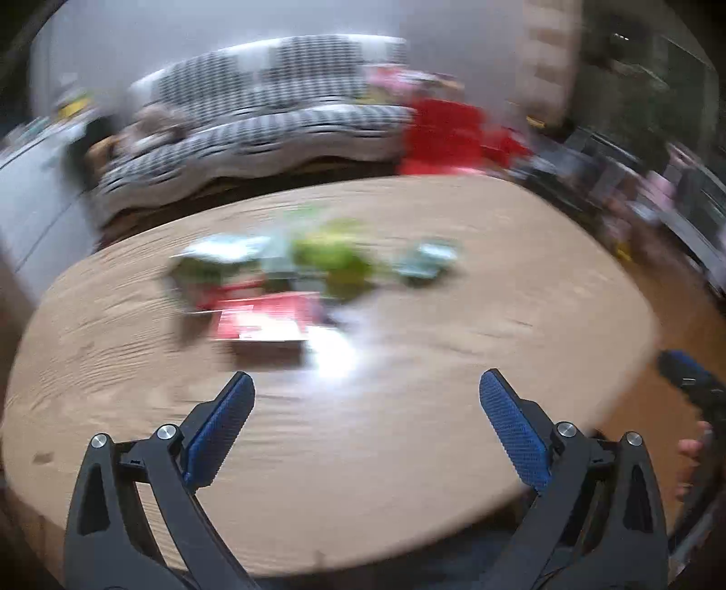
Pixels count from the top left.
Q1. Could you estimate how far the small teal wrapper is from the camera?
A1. The small teal wrapper sits about 0.309m away.

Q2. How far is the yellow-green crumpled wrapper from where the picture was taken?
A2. That's 0.282m.

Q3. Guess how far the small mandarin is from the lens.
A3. I'd need a view that shows the small mandarin, and this one doesn't.

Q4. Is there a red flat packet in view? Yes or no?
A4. yes

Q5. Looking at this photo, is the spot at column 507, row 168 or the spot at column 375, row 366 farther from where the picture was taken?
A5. The spot at column 507, row 168 is further away.

